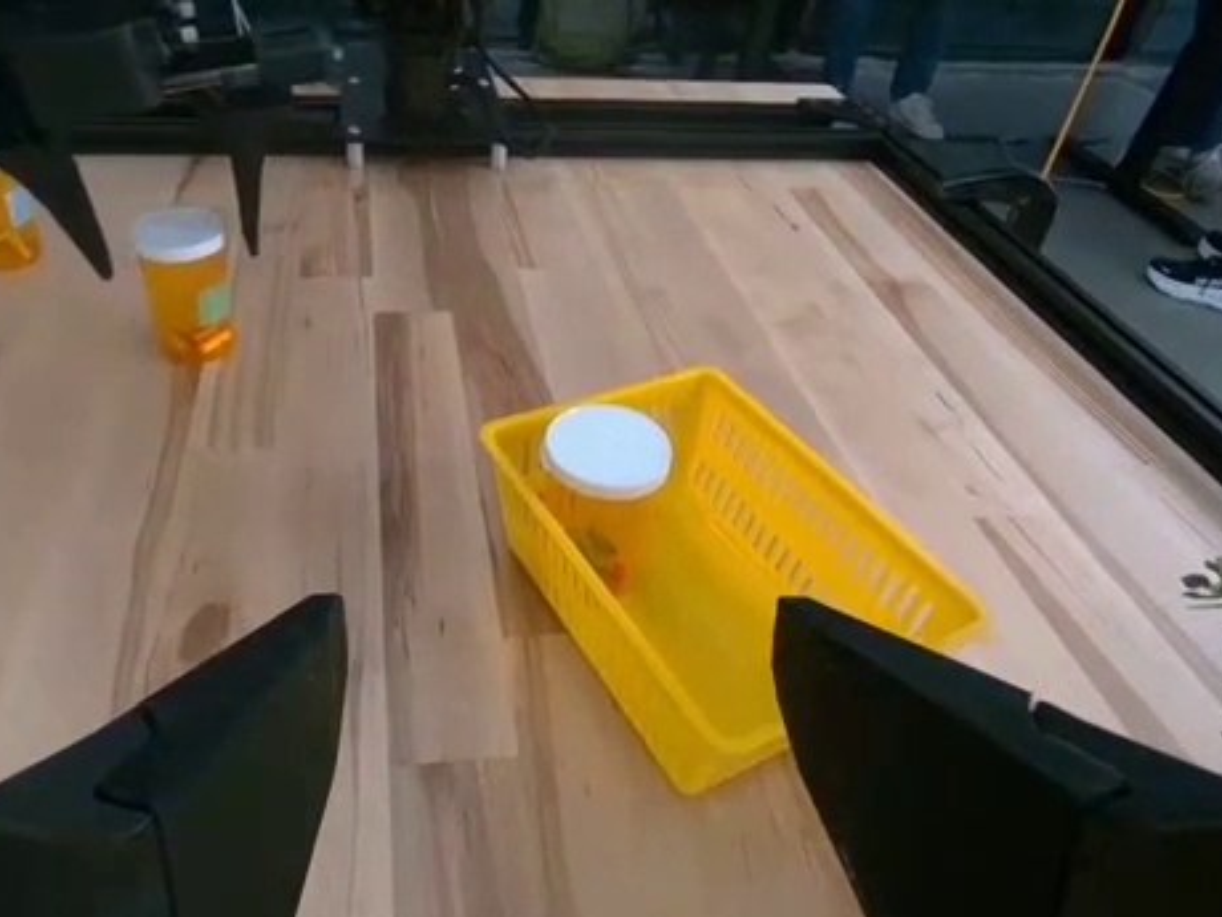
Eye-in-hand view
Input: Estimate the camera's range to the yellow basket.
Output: 13.8 inches
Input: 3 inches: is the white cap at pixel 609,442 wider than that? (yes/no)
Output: no
